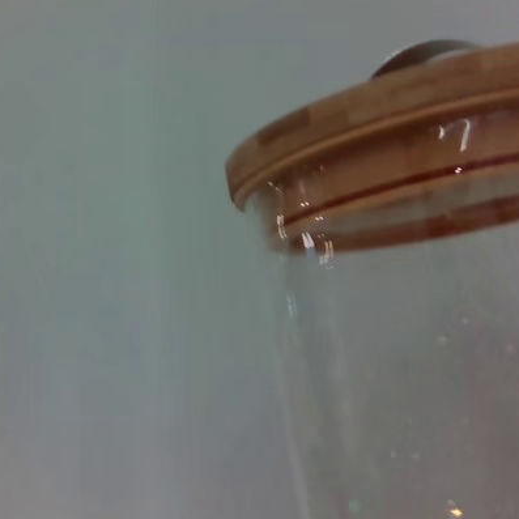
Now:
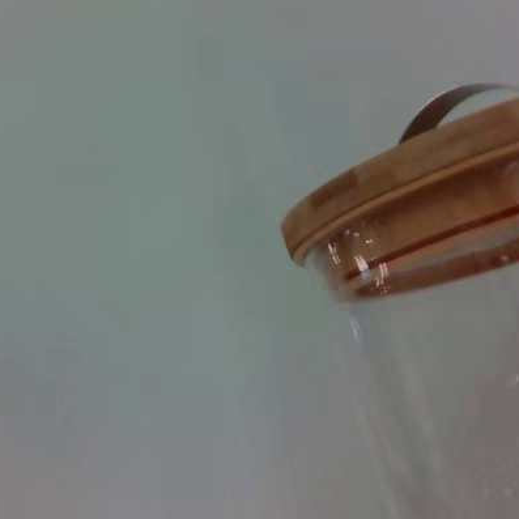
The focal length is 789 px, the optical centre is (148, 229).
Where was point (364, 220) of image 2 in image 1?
[309, 162]
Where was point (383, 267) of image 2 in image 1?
[323, 214]
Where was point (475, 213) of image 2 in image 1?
[424, 166]
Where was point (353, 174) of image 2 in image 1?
[307, 111]
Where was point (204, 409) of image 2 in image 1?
[125, 349]
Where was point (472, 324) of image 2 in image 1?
[403, 290]
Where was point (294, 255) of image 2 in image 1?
[235, 196]
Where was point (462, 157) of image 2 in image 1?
[419, 105]
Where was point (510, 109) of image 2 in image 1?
[476, 59]
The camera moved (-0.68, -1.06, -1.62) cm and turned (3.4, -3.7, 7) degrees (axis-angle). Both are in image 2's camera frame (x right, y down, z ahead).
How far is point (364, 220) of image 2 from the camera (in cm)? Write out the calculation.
In image 1: (309, 162)
Lens distortion: small
Corrected for the turn = (309, 162) rotated by (-3.4, 3.7, -7) degrees = (355, 186)
Shift in y = 186 - 220 = -34 px
Pixels from centre = 186 - 229 = -43 px
Depth = (focal length × move down - pixels from centre × move ahead) / shift = (789 × (-1.06) - (-43) × (-1.62)) / (-34) = (-836.34 - 69.66) / (-34) = -906 / (-34) = 26.6 cm
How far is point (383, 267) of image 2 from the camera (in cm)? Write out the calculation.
In image 1: (323, 214)
Lens distortion: small
Corrected for the turn = (323, 214) rotated by (-3.4, 3.7, -7) degrees = (377, 236)
Shift in y = 236 - 267 = -31 px
Pixels from centre = 236 - 229 = 7 px
Depth = (focal length × move down - pixels from centre × move ahead) / shift = (789 × (-1.06) - 7 × (-1.62)) / (-31) = (-836.34 - (-11.34)) / (-31) = -825 / (-31) = 26.6 cm
